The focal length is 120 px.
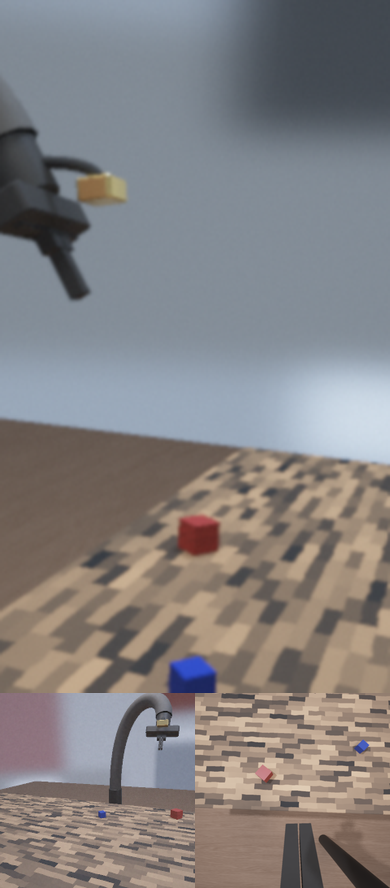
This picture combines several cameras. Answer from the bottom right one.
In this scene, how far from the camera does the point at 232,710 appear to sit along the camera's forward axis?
40.7cm

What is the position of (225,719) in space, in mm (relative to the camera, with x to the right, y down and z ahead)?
(-220, -231, 402)

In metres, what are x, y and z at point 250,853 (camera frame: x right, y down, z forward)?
(-0.379, 0.572, 1.123)

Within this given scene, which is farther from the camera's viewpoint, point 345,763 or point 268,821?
point 268,821

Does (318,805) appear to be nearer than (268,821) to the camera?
Yes

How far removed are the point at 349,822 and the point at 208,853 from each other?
1331 mm

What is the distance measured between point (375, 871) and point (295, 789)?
1.281m

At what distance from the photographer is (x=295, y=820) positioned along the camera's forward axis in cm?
116.7

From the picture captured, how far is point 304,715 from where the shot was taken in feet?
1.339

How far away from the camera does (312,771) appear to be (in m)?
0.384

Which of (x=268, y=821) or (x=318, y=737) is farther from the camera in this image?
(x=268, y=821)

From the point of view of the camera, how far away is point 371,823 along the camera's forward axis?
1.172m

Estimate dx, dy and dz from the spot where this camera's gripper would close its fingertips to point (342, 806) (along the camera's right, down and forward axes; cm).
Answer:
(14.6, 1.8, 27.9)

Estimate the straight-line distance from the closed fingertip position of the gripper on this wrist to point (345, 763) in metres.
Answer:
0.357

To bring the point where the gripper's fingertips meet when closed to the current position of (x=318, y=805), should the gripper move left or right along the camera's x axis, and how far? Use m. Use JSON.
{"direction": "right", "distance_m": 0.074}

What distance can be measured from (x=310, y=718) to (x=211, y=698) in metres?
0.337

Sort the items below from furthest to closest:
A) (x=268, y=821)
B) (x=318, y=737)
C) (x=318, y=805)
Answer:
(x=268, y=821), (x=318, y=737), (x=318, y=805)

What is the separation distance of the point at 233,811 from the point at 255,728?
973 mm

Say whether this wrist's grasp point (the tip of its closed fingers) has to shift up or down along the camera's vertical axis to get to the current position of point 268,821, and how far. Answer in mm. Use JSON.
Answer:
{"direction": "down", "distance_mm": 263}

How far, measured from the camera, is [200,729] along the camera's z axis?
39.7cm

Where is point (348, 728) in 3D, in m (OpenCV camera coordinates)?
(0.183, -0.202, 0.404)

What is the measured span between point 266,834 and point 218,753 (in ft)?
3.030

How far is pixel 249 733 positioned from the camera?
397 millimetres

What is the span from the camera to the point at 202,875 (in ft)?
3.591

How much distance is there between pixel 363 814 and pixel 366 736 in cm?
98.6

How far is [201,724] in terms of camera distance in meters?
0.399

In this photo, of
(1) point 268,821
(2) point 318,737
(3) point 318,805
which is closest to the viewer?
(3) point 318,805
